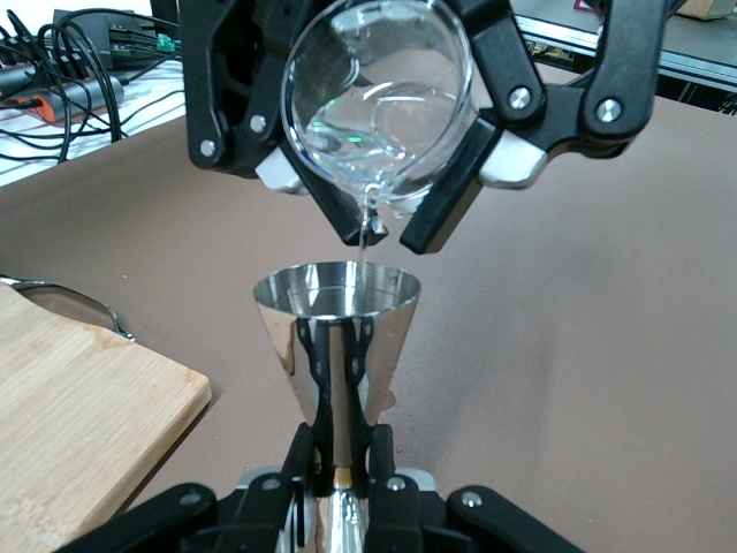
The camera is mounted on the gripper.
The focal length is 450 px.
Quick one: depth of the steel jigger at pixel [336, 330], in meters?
0.109 m
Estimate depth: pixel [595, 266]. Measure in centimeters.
42.6 cm
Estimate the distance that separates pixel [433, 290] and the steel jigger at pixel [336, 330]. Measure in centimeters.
26.4 cm
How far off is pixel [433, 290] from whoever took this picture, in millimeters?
366 mm
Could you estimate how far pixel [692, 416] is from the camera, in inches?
12.0 in
